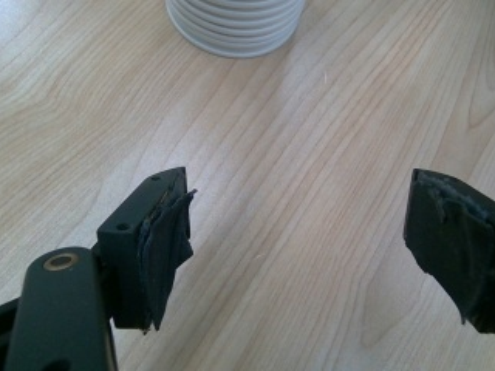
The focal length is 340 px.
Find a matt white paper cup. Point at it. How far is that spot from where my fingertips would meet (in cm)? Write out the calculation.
Where the fingertips would meet: pixel (294, 191), depth ≈ 11.2 cm
Matt white paper cup: pixel (238, 28), depth ≈ 15.5 cm
Forward = object depth - fingertip depth = 15.5 - 11.2 = 4.3 cm
Right of the fingertips ≈ -2.2 cm
Down from the fingertips ≈ -7.5 cm
Straight-line distance = sqrt(forward^2 + right^2 + down^2) = sqrt(4.3^2 + (-2.2)^2 + (-7.5)^2) = 8.9 cm
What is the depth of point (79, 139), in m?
0.148
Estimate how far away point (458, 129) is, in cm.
17.9
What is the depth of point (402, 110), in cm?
17.7
